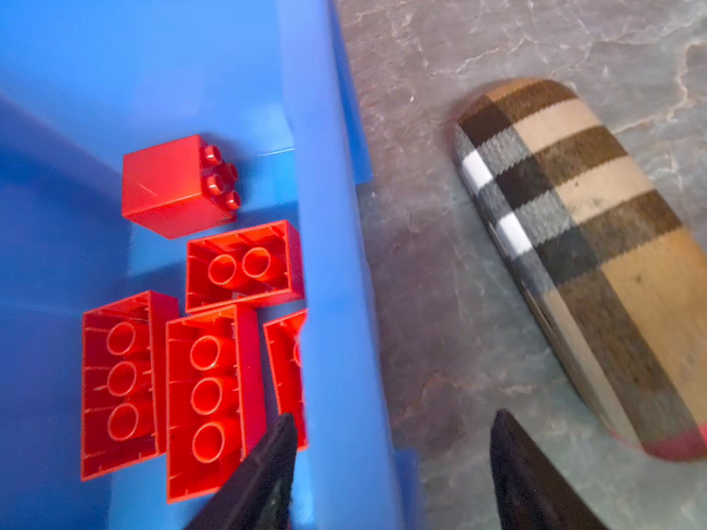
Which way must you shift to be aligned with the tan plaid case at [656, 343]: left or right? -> The tan plaid case at [656, 343]? right.
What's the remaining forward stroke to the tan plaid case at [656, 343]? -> Around 2.8 cm to go.
